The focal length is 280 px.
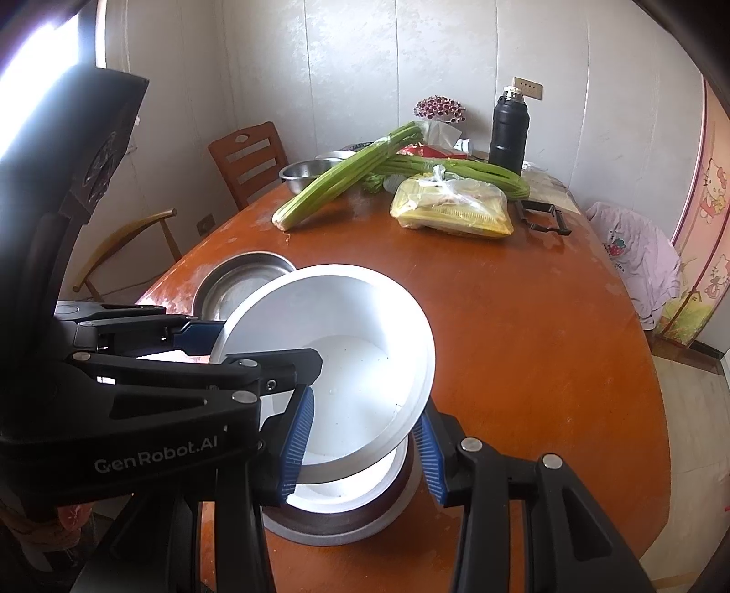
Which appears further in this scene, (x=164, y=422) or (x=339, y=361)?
(x=339, y=361)

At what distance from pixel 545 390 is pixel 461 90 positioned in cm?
112.8

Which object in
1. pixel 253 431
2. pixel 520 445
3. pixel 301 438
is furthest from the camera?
pixel 520 445

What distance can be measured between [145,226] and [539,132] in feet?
5.23

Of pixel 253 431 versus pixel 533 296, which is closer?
pixel 253 431

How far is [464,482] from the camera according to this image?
66 mm

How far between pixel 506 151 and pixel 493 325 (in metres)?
0.57

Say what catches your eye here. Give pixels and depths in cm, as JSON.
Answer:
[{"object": "steel dish", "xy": [337, 525], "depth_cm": 14.8}]

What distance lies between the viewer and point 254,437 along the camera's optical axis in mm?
68

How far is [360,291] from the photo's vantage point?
0.480ft

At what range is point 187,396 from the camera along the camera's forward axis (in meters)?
0.06

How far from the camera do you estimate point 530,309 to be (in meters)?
0.33

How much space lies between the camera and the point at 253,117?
3.565ft

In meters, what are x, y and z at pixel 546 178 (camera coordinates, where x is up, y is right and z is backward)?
(0.509, 0.666, -0.754)

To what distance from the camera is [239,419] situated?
0.06 meters

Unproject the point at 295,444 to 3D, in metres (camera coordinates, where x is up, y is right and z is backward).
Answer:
(-0.041, -0.022, -0.084)

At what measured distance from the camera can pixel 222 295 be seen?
12.91 inches

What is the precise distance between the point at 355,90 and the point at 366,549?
4.504 feet
